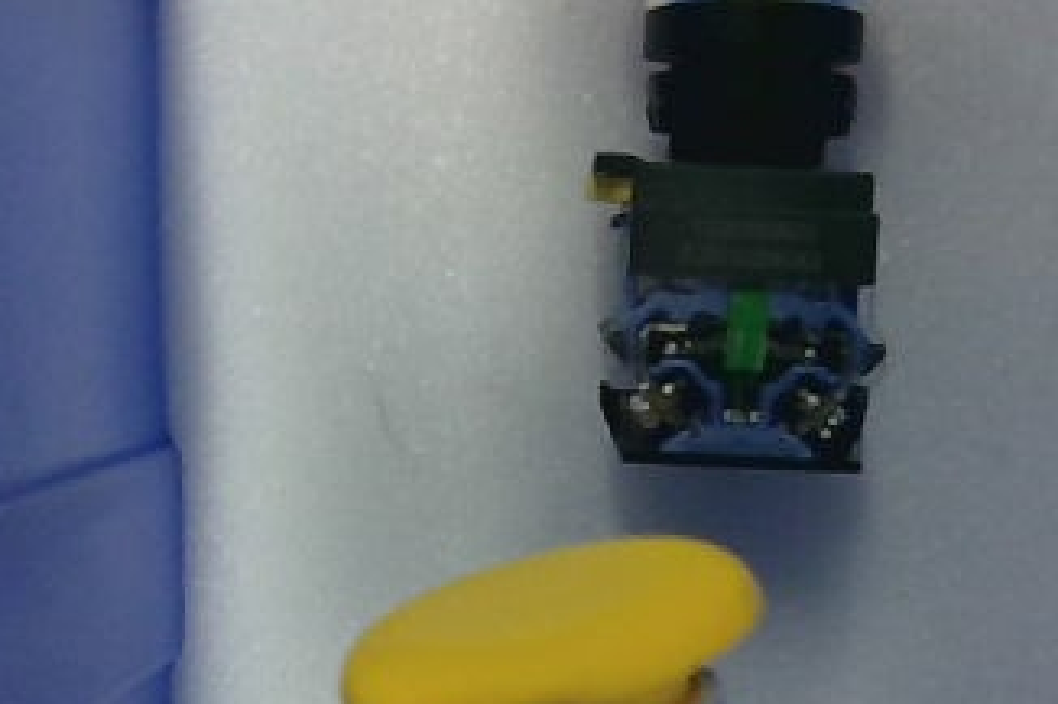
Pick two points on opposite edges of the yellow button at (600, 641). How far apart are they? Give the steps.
Actual size ≈ 4.2 cm
Edges: (345, 700), (762, 604)
Size in the image = √((762 − 345)² + (700 − 604)²) = 428 px
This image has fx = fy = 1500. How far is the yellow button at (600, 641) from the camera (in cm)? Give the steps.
Depth = focal length × actual size / size in the image = 1500 × 4.2 / 428 = 14.7 cm
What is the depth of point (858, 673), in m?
0.232
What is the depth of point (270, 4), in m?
0.224
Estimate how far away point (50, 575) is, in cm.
18.2
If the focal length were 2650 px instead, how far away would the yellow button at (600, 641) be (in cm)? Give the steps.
Depth = focal length × actual size / size in the image = 2650 × 4.2 / 428 = 26.0 cm
